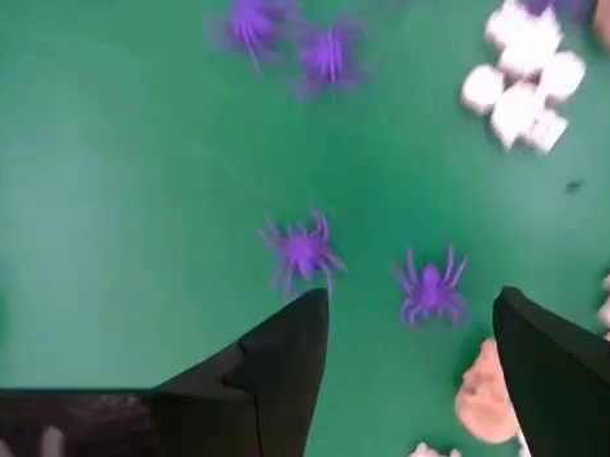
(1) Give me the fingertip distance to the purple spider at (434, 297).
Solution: 4.7 centimetres
